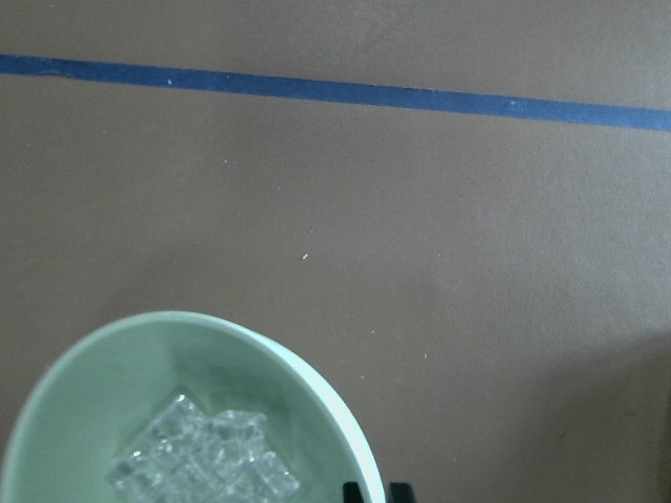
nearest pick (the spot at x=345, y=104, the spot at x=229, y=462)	The spot at x=229, y=462.
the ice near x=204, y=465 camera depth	19.8 cm.
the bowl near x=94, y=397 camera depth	19.5 cm.
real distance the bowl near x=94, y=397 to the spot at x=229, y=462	6.0 cm.
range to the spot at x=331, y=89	23.4 cm.
